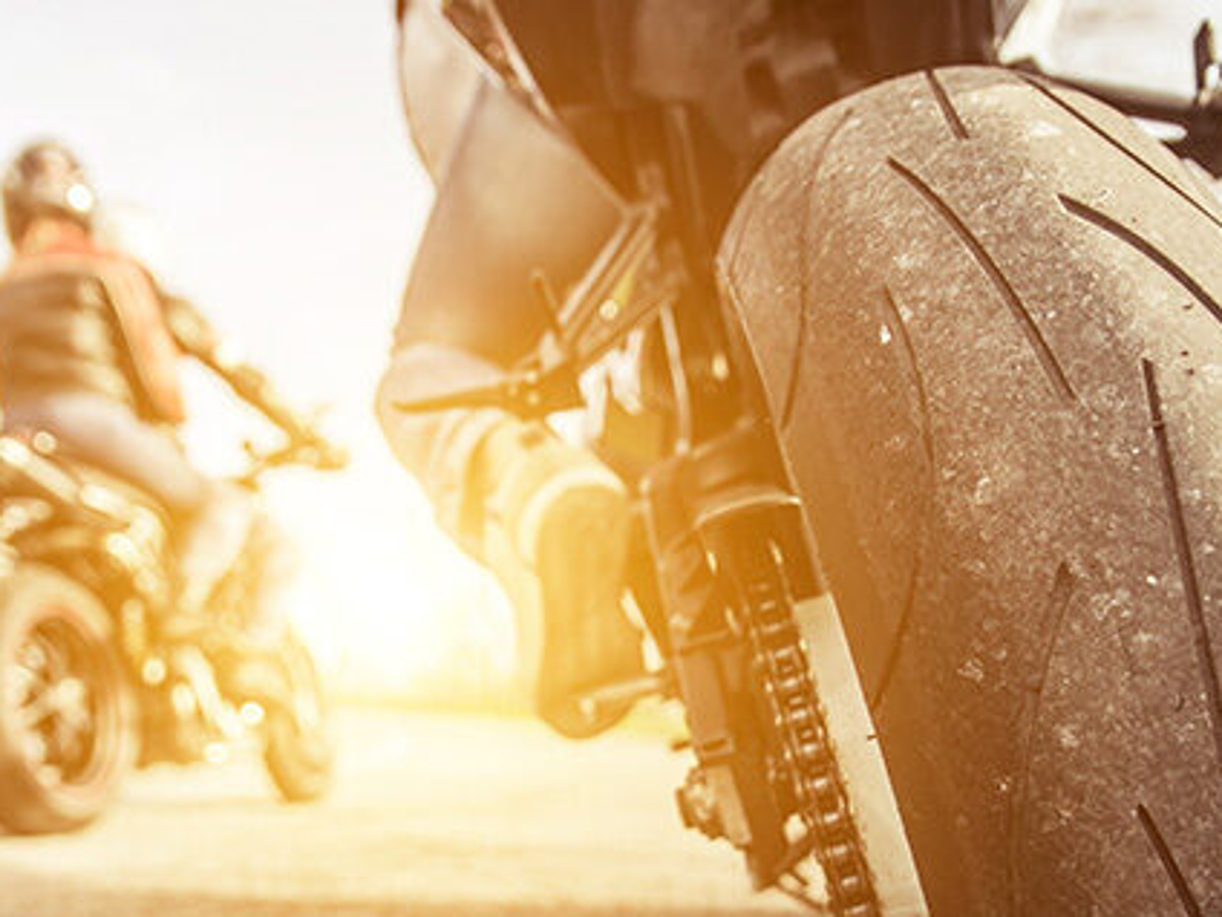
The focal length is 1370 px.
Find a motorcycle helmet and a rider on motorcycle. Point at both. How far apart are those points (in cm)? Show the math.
Motorcycle helmet: at (44, 188), depth ≈ 416.1 cm
Rider on motorcycle: at (113, 367), depth ≈ 414.6 cm
Difference across the image ≈ 58.7 cm
Depth difference = 416.1 − 414.6 = 1.5 cm
Straight-line distance = √(difference across the image² + depth difference²) = √(58.7² + 1.5²) = 58.7 cm
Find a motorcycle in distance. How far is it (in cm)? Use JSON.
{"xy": [102, 635], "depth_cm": 376.4}
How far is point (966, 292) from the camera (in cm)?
109.0
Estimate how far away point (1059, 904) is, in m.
1.05
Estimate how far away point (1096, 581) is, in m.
1.04
